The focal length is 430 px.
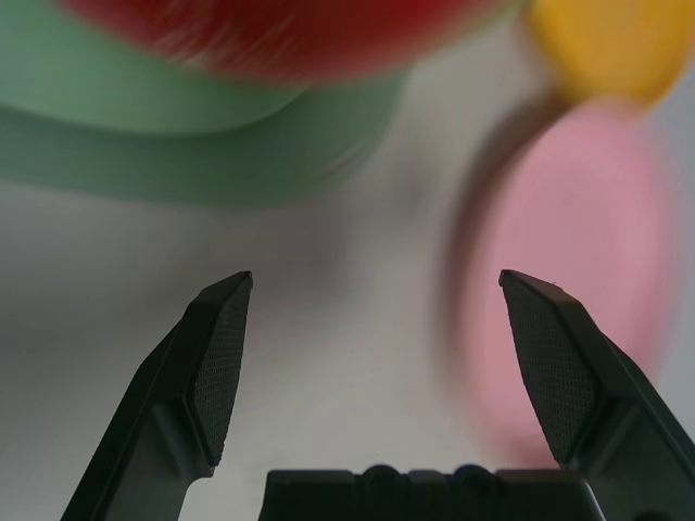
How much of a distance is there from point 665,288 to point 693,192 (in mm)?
62

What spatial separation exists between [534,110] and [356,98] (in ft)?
0.32

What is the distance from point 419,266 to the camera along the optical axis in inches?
6.88

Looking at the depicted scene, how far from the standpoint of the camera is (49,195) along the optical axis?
0.373 feet

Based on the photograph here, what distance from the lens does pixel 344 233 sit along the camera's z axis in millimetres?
156

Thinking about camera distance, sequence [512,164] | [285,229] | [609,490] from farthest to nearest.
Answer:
[512,164] → [285,229] → [609,490]

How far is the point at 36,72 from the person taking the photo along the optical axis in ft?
0.35

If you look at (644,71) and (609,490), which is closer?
(609,490)

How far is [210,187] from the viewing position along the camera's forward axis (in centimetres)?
13.3

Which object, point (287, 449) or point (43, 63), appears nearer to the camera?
point (43, 63)

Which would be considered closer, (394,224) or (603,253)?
(394,224)

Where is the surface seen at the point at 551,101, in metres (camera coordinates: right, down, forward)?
(0.100, -0.076, 0.202)

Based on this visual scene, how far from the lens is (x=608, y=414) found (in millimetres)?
77

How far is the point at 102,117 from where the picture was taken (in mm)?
114

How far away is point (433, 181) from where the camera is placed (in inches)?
6.80

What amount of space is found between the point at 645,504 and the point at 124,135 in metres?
0.14

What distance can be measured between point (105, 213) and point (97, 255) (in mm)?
12

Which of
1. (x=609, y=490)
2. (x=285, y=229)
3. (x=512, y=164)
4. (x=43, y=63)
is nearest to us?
(x=609, y=490)

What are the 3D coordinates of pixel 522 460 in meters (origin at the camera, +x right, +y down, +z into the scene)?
(0.089, 0.099, 0.209)

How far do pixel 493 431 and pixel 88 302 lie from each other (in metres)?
0.18

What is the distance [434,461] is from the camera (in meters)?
0.19

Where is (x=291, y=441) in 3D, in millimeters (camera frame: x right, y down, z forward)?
(-18, 66, 156)

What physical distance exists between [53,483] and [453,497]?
4.71 inches
